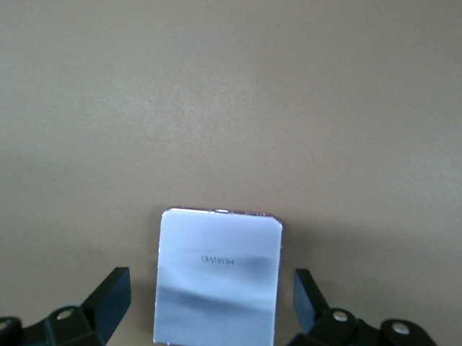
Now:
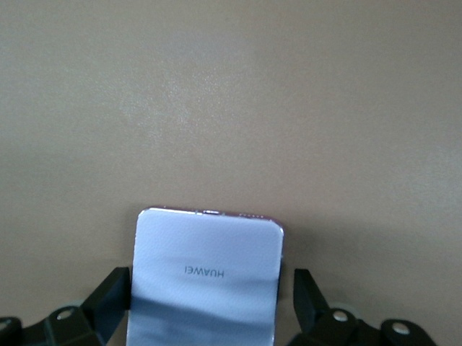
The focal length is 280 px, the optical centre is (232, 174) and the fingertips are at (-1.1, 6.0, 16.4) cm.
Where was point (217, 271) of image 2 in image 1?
[227, 259]
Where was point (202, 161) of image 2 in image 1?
[213, 168]
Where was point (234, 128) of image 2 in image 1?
[239, 140]
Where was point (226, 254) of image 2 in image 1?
[235, 245]
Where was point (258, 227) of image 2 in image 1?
[261, 223]
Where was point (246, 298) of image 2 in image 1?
[252, 283]
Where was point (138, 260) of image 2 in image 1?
[163, 251]
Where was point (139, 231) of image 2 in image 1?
[163, 227]
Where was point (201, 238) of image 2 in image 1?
[214, 232]
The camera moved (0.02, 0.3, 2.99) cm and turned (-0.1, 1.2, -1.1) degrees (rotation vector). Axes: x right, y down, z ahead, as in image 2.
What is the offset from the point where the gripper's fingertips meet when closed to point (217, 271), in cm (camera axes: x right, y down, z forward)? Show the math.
In image 1: (227, 259)
Lens distortion: small, but there's too little parallax to triangulate reliably
Depth ≈ 14.3 cm
Right of the camera = (x - centre x) * depth / focal length = (217 - 232) * 14.3 / 280 = -0.8 cm
Down from the camera = (y - centre y) * depth / focal length = (271 - 174) * 14.3 / 280 = 5.0 cm
From the fingertips = (right, down, depth) - fingertips = (-0.8, 5.0, 14.3) - (-1.1, 6.0, 16.4) = (0.3, -1.0, -2.1) cm
Is that point where the fingertips would close? maybe
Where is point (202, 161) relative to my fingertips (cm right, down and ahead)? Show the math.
In image 1: (213, 168)
Lens distortion: small
Without the rotation = (213, 168) rotated by (0.1, -1.2, 1.1) degrees = (207, 167)
Disparity in y = 167 - 161 = 6 px, too small to triangulate
Depth ≈ 15.9 cm
Right of the camera = (x - centre x) * depth / focal length = (202 - 232) * 15.9 / 280 = -1.7 cm
Down from the camera = (y - centre y) * depth / focal length = (161 - 174) * 15.9 / 280 = -0.7 cm
From the fingertips = (right, down, depth) - fingertips = (-1.7, -0.7, 15.9) - (-1.1, 6.0, 16.4) = (-0.6, -6.7, -0.5) cm
Is that point where the fingertips would close? no
